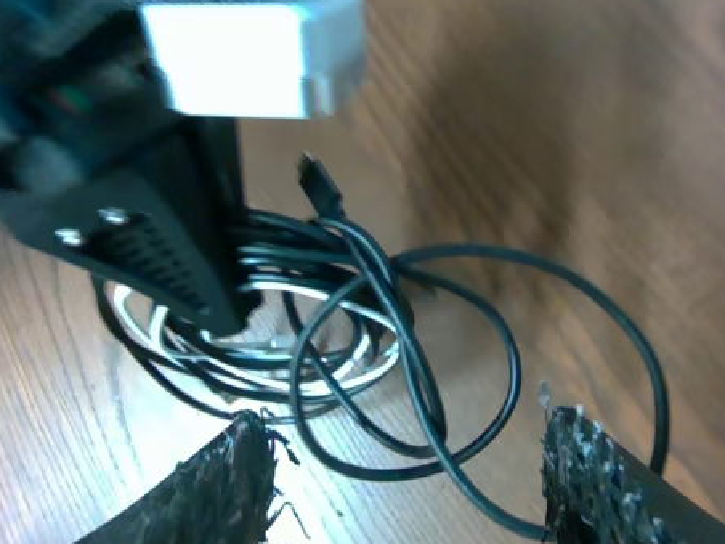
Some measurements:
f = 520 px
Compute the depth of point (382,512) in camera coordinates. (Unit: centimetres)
31.5 cm.
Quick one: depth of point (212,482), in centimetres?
8.0 cm.
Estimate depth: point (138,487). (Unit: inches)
14.1 in.
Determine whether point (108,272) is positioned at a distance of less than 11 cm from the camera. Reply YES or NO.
NO.
